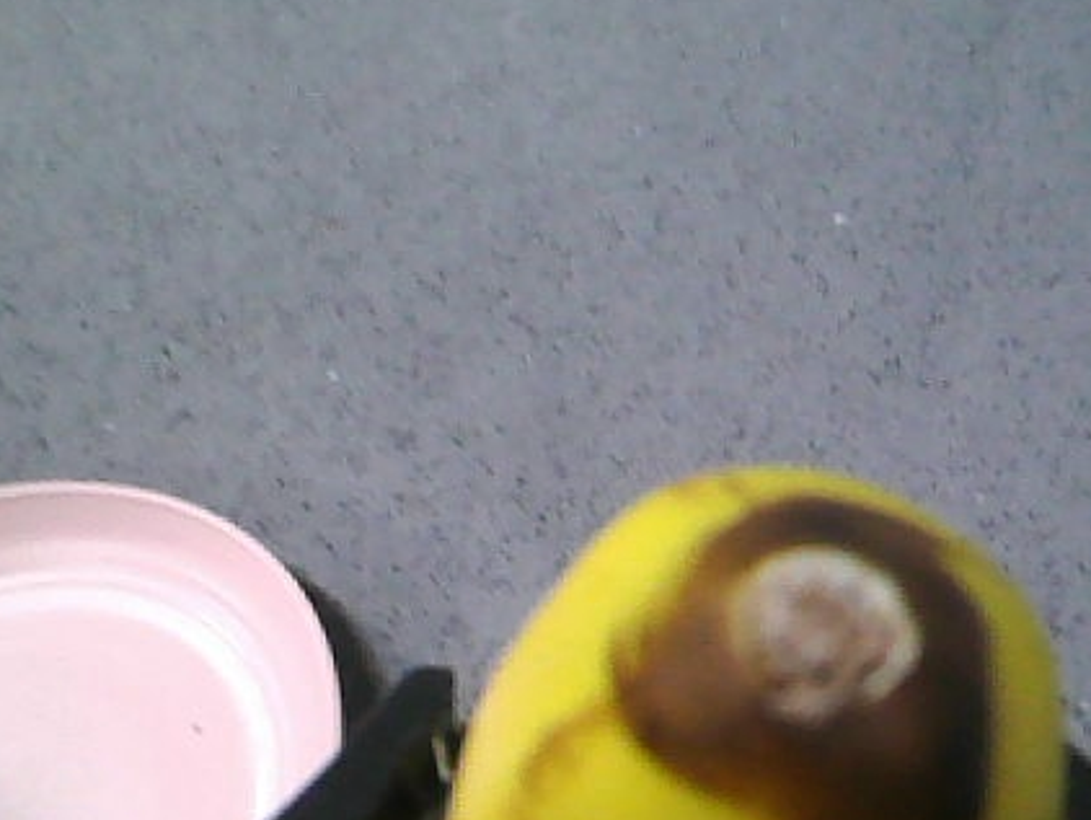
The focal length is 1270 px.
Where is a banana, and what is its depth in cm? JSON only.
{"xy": [756, 810], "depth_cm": 6.8}
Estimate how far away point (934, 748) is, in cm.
7.0
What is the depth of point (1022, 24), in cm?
54.5
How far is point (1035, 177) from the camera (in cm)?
48.1
